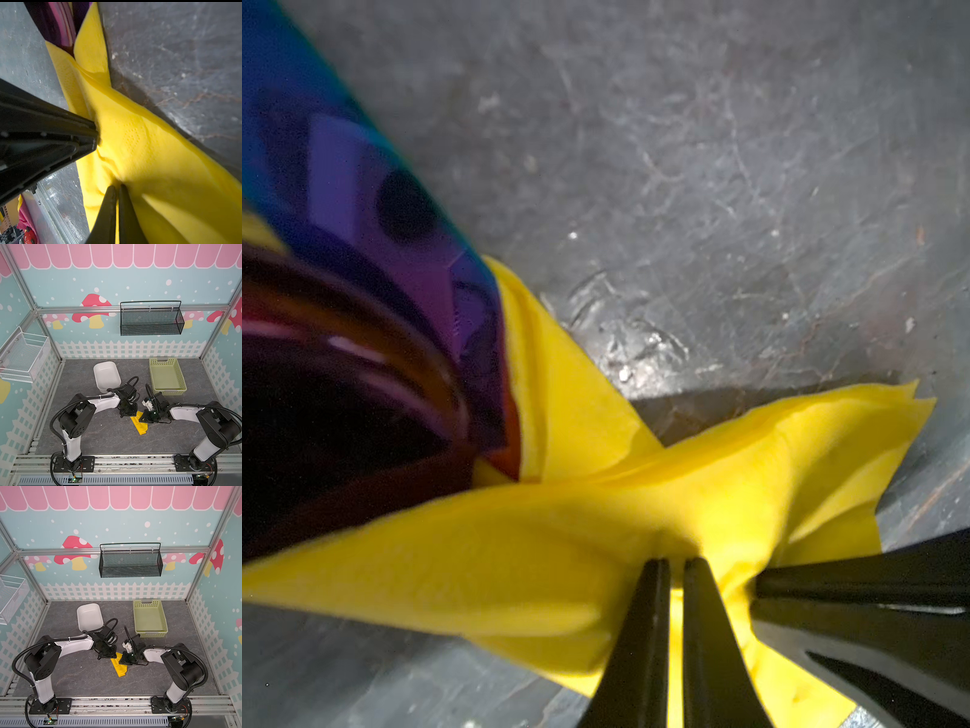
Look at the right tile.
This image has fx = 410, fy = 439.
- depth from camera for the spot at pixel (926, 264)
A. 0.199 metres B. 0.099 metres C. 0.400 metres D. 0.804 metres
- B
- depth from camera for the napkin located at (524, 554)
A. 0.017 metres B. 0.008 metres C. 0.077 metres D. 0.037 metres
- C
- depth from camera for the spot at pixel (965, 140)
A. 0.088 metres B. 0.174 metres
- A
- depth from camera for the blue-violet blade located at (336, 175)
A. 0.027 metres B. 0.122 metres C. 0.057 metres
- C
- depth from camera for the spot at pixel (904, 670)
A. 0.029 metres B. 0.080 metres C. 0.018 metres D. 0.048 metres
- B
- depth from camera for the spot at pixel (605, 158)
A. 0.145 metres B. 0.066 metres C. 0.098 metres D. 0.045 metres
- B
